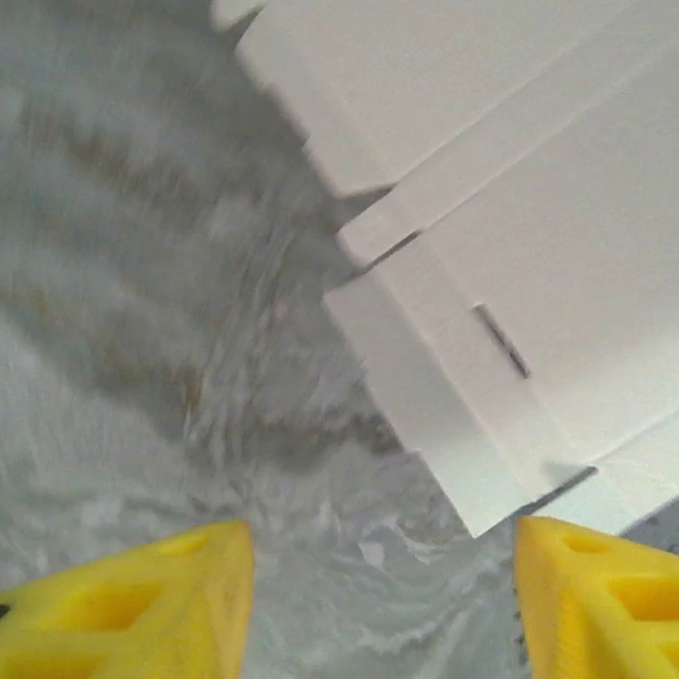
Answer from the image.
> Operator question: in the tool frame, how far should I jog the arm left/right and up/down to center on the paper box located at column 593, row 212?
Move the gripper 8.9 centimetres to the right and 2.0 centimetres up.
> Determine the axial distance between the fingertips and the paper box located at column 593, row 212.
Still 16.4 centimetres.
